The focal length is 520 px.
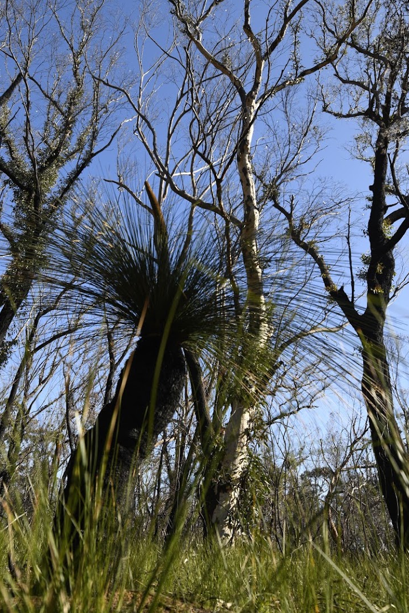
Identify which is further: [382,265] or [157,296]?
[382,265]

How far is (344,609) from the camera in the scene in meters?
1.95

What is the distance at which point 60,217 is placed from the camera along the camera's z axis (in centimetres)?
241

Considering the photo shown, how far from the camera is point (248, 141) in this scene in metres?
6.00

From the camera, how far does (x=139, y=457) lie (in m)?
2.03

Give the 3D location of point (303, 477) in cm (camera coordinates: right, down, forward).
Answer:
(45, 77, 244)

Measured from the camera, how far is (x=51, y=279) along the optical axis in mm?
2330

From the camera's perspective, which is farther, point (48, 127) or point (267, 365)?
point (48, 127)

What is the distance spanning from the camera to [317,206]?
8.23 m

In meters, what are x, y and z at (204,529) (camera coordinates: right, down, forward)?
(-0.01, 1.86, 4.49)

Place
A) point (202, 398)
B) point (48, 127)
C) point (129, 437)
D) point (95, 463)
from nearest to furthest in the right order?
point (95, 463), point (129, 437), point (202, 398), point (48, 127)

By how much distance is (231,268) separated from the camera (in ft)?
7.78

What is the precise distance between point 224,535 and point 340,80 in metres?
7.62

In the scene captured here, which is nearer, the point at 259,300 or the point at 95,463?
the point at 95,463

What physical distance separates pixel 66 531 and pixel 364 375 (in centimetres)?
144

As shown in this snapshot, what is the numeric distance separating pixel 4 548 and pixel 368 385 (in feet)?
8.25

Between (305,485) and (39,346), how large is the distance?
1.70 metres

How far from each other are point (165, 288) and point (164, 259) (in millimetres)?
120

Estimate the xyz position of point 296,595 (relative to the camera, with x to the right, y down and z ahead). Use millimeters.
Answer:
(315, 992, 1875)

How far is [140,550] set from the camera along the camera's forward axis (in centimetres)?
240

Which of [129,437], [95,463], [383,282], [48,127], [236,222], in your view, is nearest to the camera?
[95,463]

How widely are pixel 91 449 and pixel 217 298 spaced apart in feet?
2.62

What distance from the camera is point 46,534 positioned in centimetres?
138
